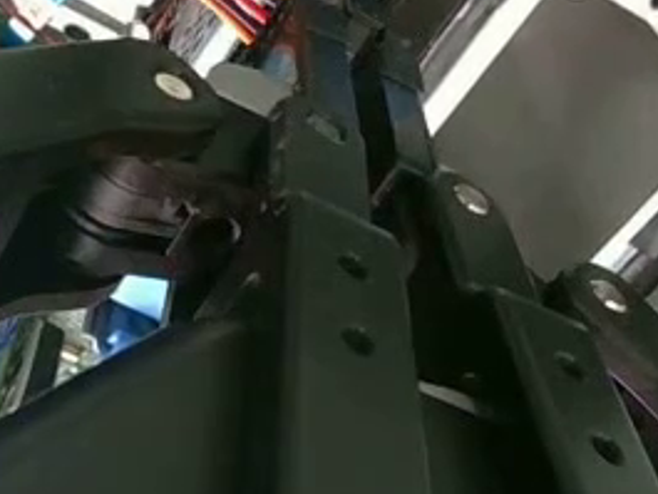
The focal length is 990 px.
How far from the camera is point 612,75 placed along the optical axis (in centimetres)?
23.1

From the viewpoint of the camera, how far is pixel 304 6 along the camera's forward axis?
0.152m

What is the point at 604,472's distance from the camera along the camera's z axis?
0.287 feet

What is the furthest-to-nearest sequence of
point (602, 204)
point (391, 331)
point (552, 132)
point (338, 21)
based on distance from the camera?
point (552, 132) > point (602, 204) > point (338, 21) > point (391, 331)

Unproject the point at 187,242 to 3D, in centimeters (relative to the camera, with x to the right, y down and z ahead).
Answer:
(-1.7, -0.1, 11.5)

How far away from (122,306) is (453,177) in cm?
8.8

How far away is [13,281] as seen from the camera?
0.111 meters

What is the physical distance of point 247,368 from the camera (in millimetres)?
86

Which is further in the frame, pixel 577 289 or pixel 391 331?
pixel 577 289

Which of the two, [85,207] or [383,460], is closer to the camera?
[383,460]

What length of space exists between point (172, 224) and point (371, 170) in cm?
3.5

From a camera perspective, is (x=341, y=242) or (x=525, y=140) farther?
(x=525, y=140)

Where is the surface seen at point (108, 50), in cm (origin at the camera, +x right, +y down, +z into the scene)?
(-2.5, -2.3, 11.1)

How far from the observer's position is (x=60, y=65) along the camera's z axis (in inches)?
4.08

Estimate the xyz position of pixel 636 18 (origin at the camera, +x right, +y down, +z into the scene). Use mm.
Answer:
(73, -54, 233)

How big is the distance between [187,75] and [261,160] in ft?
0.045

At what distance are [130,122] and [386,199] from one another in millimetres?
44

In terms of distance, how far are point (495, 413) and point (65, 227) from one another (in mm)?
52

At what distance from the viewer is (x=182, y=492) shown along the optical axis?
0.073 meters

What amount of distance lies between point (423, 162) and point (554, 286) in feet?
0.080

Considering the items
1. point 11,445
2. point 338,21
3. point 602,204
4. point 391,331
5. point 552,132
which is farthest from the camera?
point 552,132

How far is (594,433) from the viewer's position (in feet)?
0.302

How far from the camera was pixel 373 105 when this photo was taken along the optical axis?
14.6cm
